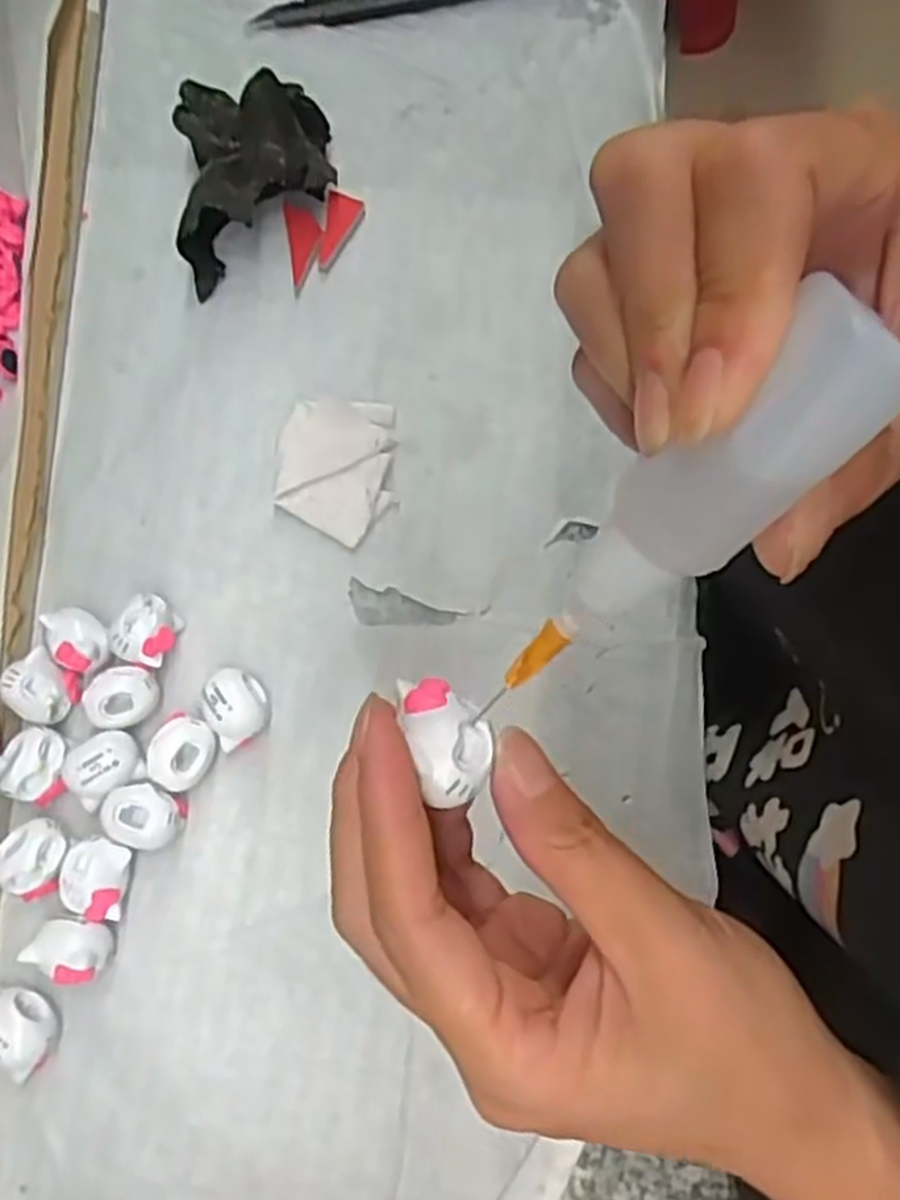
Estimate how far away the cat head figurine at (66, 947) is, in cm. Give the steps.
Opposite edges: (19, 953), (113, 953)
Physical size ≈ 3.1 cm
Apparent size = 113 - 19 = 94 px
Focal length ≈ 940 px
Distance from the camera = focal length × physical size / apparent size = 940 × 3.1 / 94 = 31.0 cm
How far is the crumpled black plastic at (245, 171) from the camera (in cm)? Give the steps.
Opposite edges: (204, 85), (204, 303)
Physical size ≈ 8.7 cm
Apparent size = 303 - 85 = 218 px
Distance from the camera = focal length × physical size / apparent size = 940 × 8.7 / 218 = 37.5 cm
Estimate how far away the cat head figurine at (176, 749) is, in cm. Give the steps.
Opposite edges: (202, 720), (160, 786)
Physical size ≈ 2.7 cm
Apparent size = √((202 - 160)² + (786 - 720)²) = 78 px
Distance from the camera = focal length × physical size / apparent size = 940 × 2.7 / 78 = 32.5 cm
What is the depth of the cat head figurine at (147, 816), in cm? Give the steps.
Opposite edges: (99, 816), (185, 816)
Physical size ≈ 2.9 cm
Apparent size = 185 - 99 = 86 px
Distance from the camera = focal length × physical size / apparent size = 940 × 2.9 / 86 = 31.7 cm
